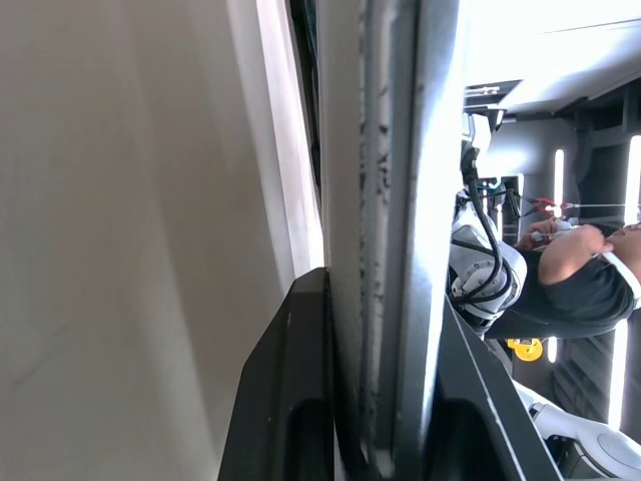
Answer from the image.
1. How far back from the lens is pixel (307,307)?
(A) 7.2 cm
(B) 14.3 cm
A
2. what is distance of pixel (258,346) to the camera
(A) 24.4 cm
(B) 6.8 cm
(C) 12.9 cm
B
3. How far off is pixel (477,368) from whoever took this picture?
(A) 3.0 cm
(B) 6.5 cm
B
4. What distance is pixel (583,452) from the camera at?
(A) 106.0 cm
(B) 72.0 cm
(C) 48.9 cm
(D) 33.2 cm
D
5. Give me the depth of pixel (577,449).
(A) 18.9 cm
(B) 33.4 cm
B
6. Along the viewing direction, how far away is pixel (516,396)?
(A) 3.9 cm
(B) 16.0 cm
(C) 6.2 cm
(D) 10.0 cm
C
